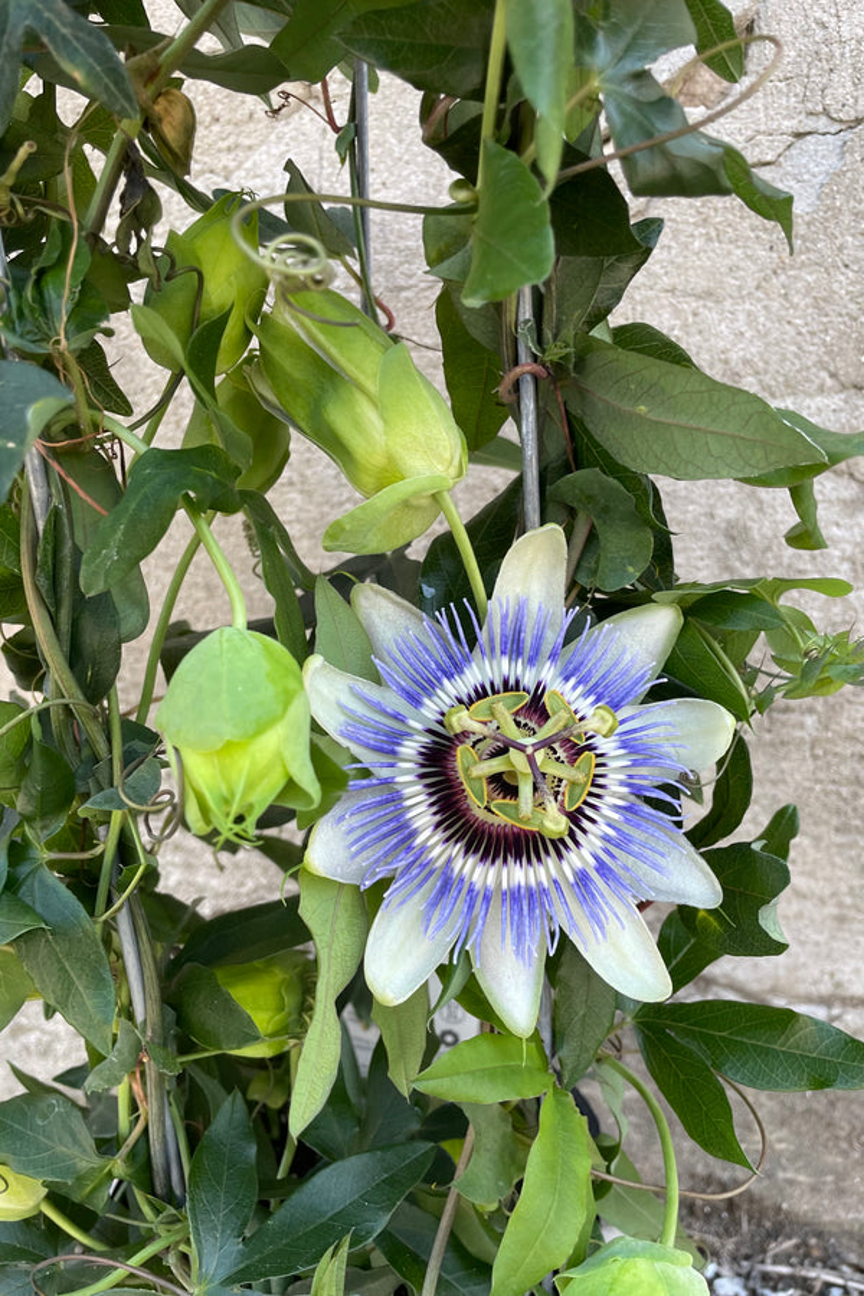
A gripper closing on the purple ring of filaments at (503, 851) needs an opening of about 6 cm.
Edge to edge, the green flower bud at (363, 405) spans 2 cm.
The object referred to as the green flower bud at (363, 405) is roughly 4 cm long.
